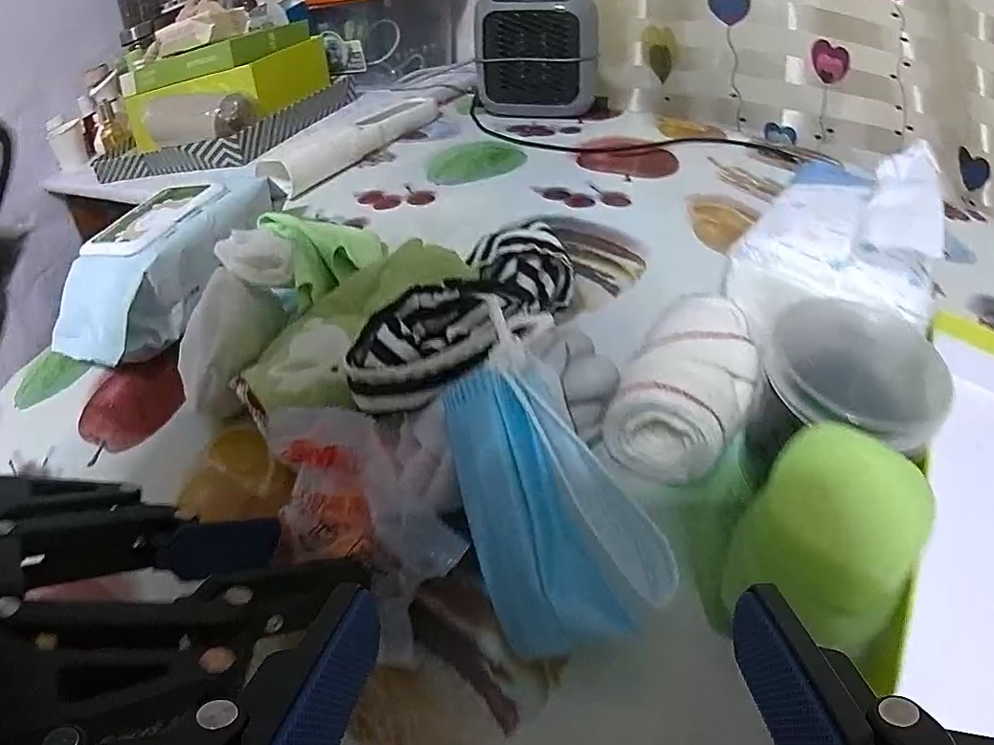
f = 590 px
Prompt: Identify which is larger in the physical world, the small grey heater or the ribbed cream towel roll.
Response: small grey heater

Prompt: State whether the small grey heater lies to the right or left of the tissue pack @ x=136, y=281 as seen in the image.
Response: right

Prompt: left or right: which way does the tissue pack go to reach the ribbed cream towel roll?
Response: right

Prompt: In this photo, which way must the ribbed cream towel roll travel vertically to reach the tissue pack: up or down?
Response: up

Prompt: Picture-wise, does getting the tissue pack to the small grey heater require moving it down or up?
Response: up

